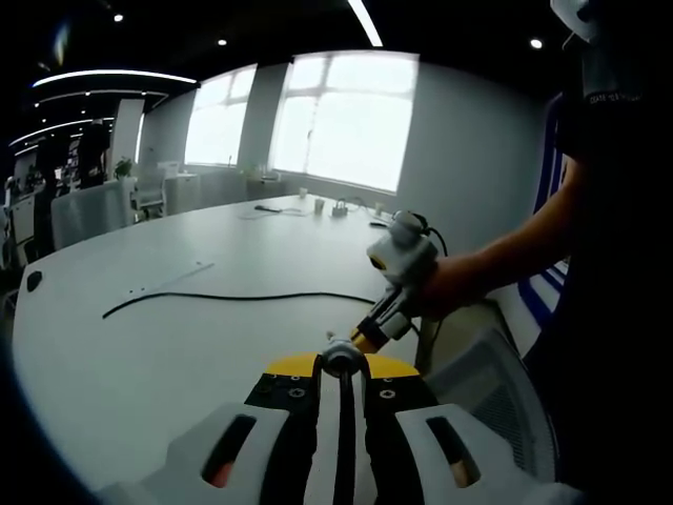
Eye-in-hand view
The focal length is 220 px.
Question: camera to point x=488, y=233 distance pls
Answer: 2006 mm

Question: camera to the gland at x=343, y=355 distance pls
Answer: 116 mm

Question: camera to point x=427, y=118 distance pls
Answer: 1921 mm

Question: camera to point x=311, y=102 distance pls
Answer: 2403 mm

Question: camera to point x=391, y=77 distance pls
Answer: 1936 mm

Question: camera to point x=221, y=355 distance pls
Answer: 308 mm

